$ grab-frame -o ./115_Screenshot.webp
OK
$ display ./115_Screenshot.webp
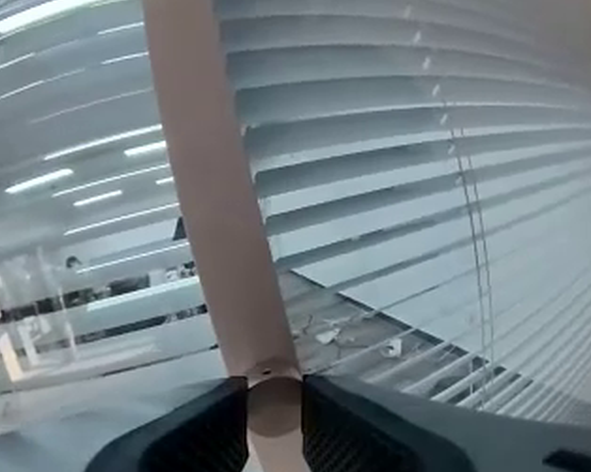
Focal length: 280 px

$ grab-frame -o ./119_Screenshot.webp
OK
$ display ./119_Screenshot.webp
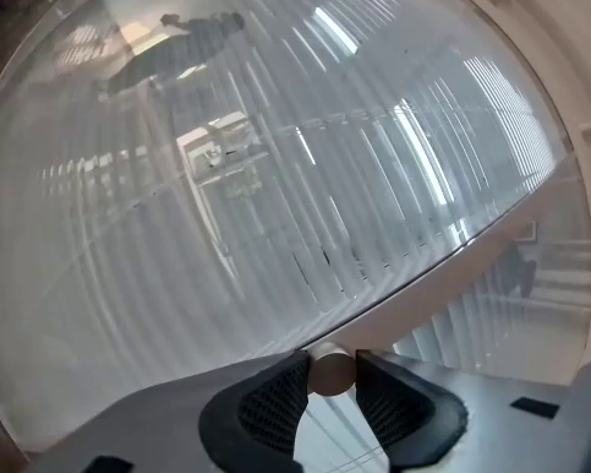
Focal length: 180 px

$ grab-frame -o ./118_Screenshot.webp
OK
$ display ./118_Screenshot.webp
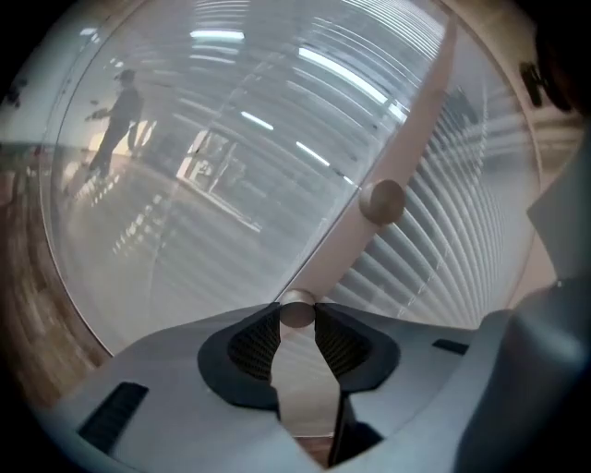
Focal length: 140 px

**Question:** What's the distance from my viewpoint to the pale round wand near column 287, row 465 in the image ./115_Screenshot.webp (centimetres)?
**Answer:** The z-distance from the camera to the pale round wand near column 287, row 465 in the image ./115_Screenshot.webp is 10.4 cm.

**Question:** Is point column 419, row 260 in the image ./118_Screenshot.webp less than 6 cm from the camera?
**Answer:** no

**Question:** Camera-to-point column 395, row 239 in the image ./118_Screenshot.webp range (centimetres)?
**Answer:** The distance between the lens and point column 395, row 239 in the image ./118_Screenshot.webp is 12.3 cm.

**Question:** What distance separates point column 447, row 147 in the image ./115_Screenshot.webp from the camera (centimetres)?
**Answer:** Point column 447, row 147 in the image ./115_Screenshot.webp lies at roughly 17.8 cm from the camera.

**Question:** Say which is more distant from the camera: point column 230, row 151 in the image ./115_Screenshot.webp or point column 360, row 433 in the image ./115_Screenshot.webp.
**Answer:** Seen from the camera, of point column 230, row 151 in the image ./115_Screenshot.webp and point column 360, row 433 in the image ./115_Screenshot.webp the further one is point column 230, row 151 in the image ./115_Screenshot.webp.

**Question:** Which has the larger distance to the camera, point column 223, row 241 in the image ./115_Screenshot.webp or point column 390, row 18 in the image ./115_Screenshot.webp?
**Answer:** Given point column 223, row 241 in the image ./115_Screenshot.webp and point column 390, row 18 in the image ./115_Screenshot.webp, the farther one from the lens is point column 390, row 18 in the image ./115_Screenshot.webp.

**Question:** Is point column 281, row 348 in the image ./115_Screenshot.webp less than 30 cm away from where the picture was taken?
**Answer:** yes

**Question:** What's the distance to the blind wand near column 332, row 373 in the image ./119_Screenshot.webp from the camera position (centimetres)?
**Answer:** The distance between the lens and the blind wand near column 332, row 373 in the image ./119_Screenshot.webp is 8.1 cm.

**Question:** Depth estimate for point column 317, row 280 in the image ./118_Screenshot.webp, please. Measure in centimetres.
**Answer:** From the lens, point column 317, row 280 in the image ./118_Screenshot.webp is about 10.9 cm away.

